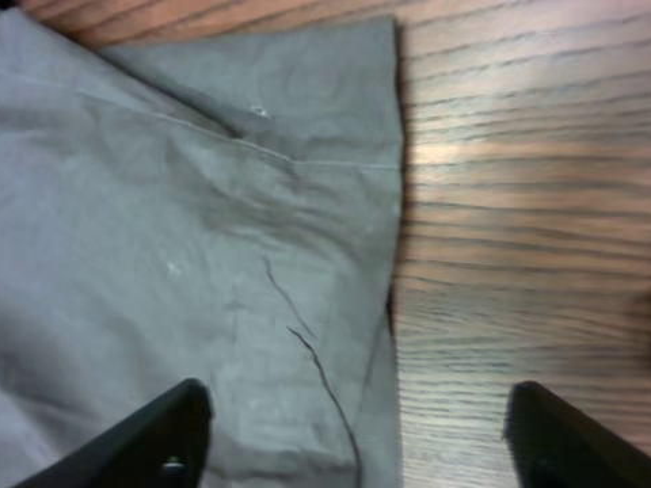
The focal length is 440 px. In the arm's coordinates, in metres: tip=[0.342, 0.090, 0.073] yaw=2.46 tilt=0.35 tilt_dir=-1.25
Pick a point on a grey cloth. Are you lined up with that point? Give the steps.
Grey cloth: pixel (164, 178)
Going straight down, the gripper lands at: (421, 283)
Offset right in the image ≈ -0.120 m
Offset up in the image ≈ 0.037 m
Image right, in the arm's axes = (cos(yaw), sin(yaw)) = (cos(2.46), sin(2.46)) = (-0.777, 0.630)
Image up, in the arm's axes = (-sin(yaw), cos(yaw)) = (-0.630, -0.777)
Move = offset right × image right + offset up × image up = -0.120 × (-0.777, 0.630) + 0.037 × (-0.630, -0.777) = (0.070, -0.104) m
Goal = tip + move = (0.342, 0.090) + (0.070, -0.104) = (0.412, -0.014) m
Distance to move = √(0.070² + (-0.104)²) = 0.125 m
Lined up (within 0.02 m)? 0.125 ≥ 0.02, so no
